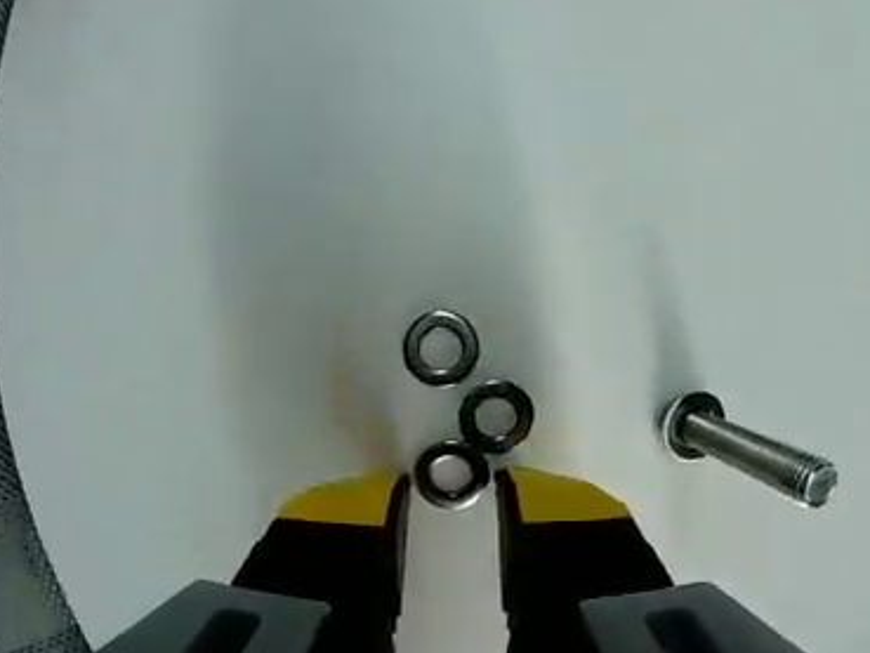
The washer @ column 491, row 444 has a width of 1.9 cm.
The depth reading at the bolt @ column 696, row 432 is 11.0 cm.
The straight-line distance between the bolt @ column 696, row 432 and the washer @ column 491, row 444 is 5.5 cm.
